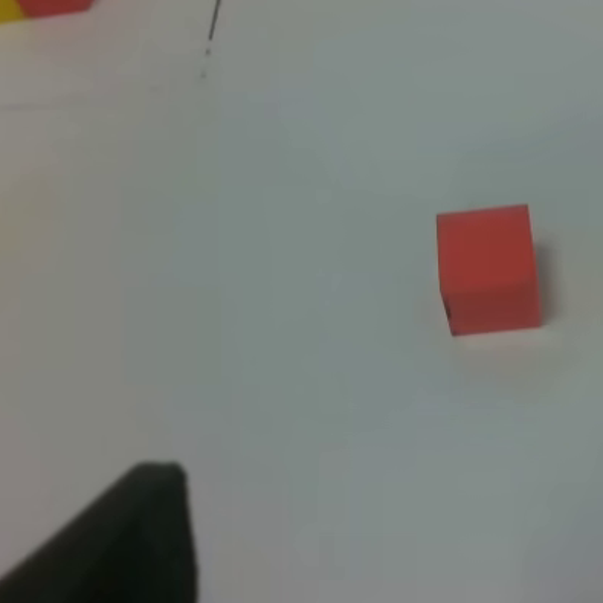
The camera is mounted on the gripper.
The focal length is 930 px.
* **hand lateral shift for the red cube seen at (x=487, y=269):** right 3.1 centimeters
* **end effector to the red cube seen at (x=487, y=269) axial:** 23.4 centimeters
